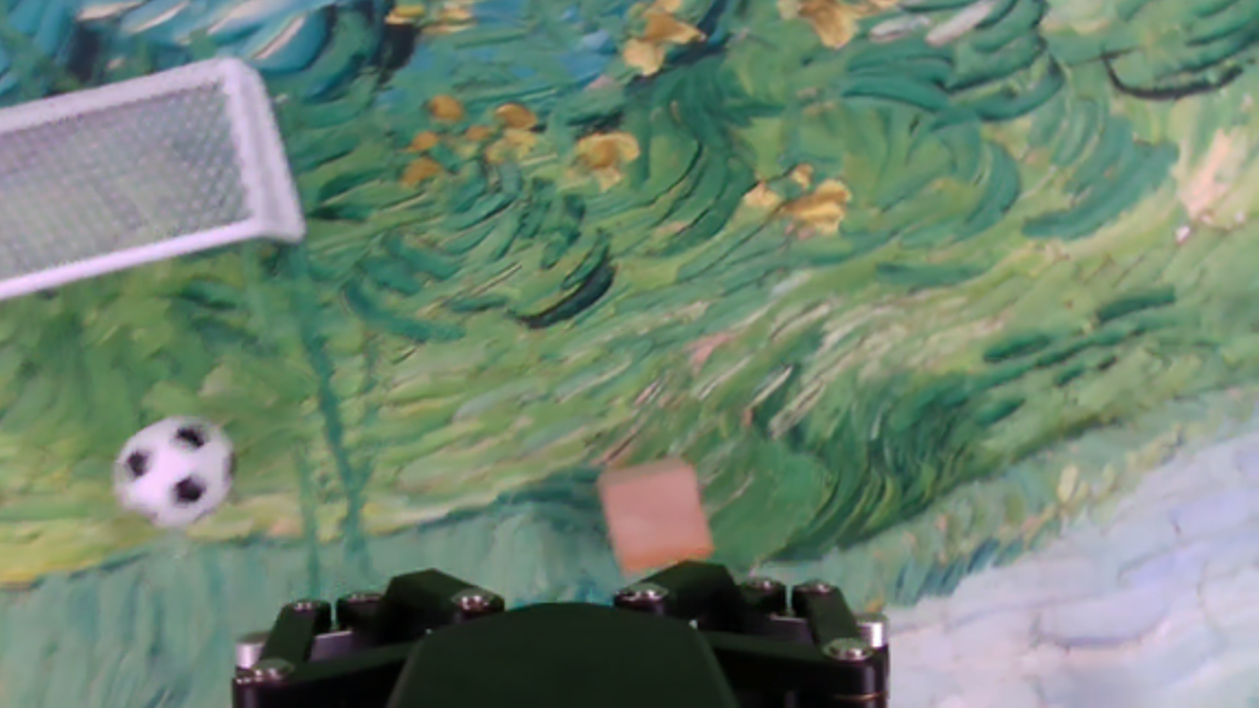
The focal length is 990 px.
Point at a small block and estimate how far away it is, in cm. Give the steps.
Location: (652, 500)
Edge pixels: (609, 524), (701, 505)
Apparent span = sqrt((701 - 609)^2 + (524 - 505)^2) = 94 px
Actual span ≈ 3.1 cm
Distance from the camera = focal length * actual span / apparent span = 990 * 3.1 / 94 = 32.6 cm
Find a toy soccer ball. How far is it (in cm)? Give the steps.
Location: (174, 470)
Edge pixels: (174, 419), (174, 527)
Apparent span = 527 - 419 = 108 px
Actual span ≈ 3.5 cm
Distance from the camera = focal length * actual span / apparent span = 990 * 3.5 / 108 = 32.1 cm
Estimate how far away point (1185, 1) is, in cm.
36.4
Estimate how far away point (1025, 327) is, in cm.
36.3
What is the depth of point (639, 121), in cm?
35.5
